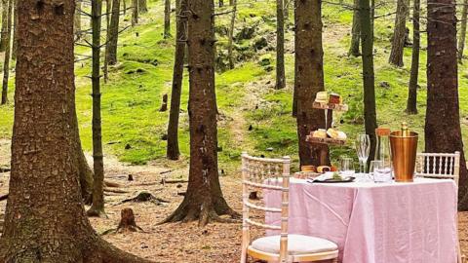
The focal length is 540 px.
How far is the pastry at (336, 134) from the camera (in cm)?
453.1
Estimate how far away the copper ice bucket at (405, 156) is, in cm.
418.0
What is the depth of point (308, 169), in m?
4.73
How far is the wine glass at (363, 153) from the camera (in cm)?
434.8
